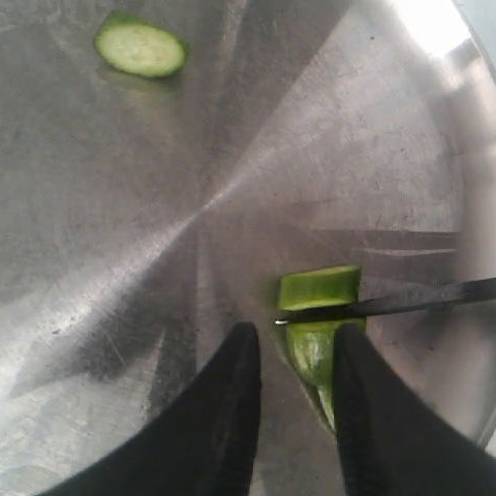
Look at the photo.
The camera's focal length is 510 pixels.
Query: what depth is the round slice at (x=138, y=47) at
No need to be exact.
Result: 16 cm
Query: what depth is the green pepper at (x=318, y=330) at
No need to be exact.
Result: 16 cm
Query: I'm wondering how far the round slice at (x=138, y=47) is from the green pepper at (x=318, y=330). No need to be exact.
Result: 10 cm
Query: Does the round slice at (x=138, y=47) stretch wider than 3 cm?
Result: no
